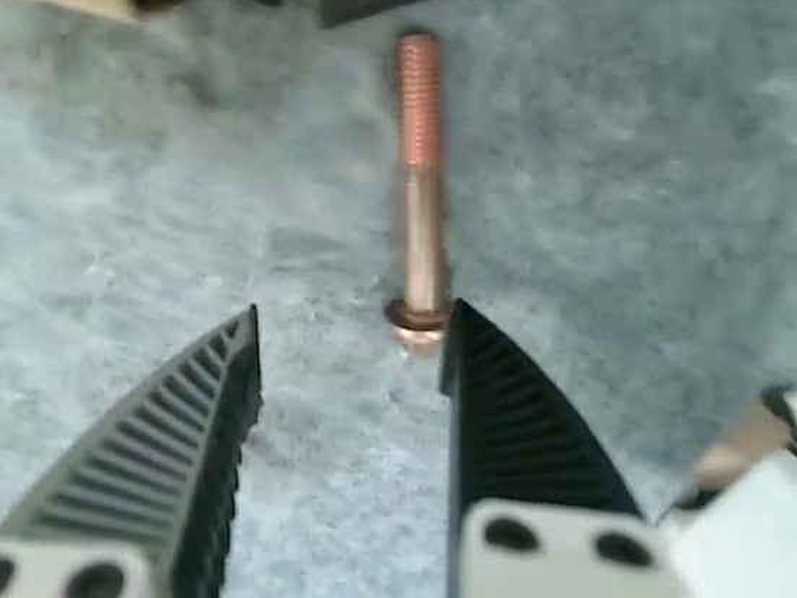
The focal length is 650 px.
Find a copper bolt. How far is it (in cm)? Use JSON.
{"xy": [420, 181], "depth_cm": 17.2}
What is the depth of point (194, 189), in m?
0.182
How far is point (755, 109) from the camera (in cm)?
16.7
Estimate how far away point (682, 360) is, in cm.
19.6
